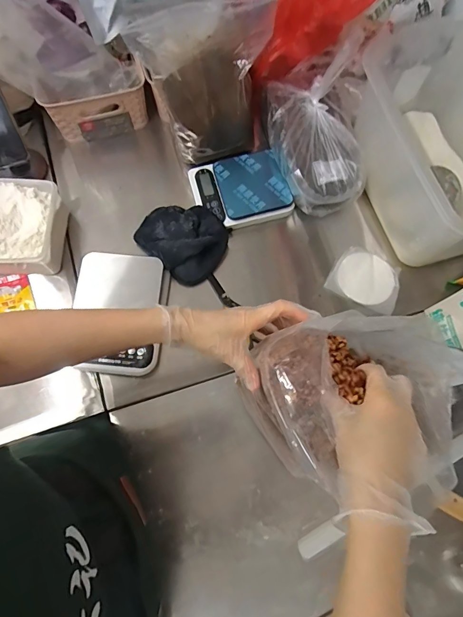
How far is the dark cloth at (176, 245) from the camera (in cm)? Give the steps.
Opposite edges: (153, 210), (217, 268)
Real size ≈ 15.2 cm
Size in pixels = √((217 − 153)² + (268 − 210)²) = 86 px
Focal length ≈ 370 px
Distance = focal length × real size ÷ size in pixels = 370 × 15.2 ÷ 86 = 65.4 cm
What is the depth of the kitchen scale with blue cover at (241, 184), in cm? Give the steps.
Opposite edges: (195, 202), (285, 180)
Real size ≈ 17.2 cm
Size in pixels = √((285 − 195)² + (202 − 180)²) = 93 px
Distance = focal length × real size ÷ size in pixels = 370 × 17.2 ÷ 93 = 68.4 cm
